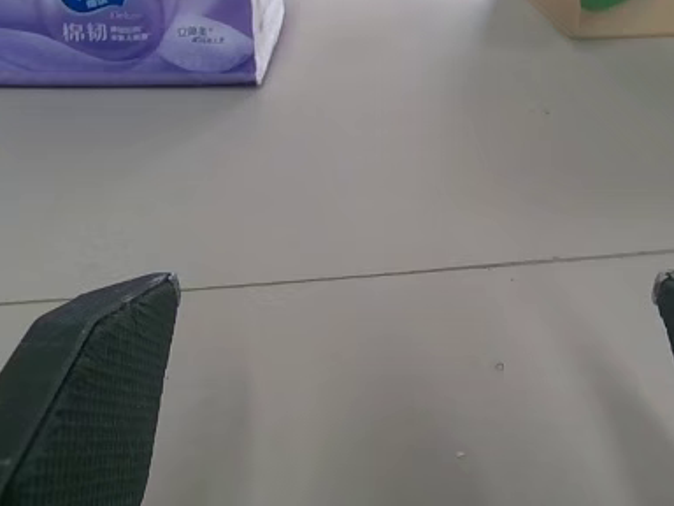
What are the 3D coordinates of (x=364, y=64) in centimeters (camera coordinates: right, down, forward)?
(1.2, -8.4, 30.9)

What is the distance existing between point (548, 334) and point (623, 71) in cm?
18.9

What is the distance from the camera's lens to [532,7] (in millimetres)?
377

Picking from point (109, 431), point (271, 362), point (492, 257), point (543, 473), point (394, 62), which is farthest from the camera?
point (394, 62)

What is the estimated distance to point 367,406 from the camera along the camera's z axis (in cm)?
13.9

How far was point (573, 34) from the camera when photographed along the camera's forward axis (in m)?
0.33

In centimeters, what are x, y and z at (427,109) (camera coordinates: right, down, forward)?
(3.5, -5.5, 26.6)

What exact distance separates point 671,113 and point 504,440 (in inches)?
7.25

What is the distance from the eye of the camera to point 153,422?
92 mm

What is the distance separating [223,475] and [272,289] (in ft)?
0.18

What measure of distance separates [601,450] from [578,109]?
171 millimetres

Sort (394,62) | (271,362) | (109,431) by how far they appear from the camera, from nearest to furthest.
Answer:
(109,431), (271,362), (394,62)

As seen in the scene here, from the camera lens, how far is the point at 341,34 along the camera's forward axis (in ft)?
1.13

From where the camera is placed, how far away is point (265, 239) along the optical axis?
191mm

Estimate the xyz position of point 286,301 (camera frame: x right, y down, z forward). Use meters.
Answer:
(-0.012, 0.012, 0.168)

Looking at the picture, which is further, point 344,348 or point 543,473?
point 344,348

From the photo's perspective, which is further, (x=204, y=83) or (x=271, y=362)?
(x=204, y=83)

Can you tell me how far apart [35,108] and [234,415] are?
0.19m

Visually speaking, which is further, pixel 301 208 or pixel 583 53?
pixel 583 53

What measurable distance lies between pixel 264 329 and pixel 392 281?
0.04m

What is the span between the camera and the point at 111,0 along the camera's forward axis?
0.27m

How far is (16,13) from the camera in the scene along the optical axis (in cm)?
27.1

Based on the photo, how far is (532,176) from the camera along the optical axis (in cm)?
22.0
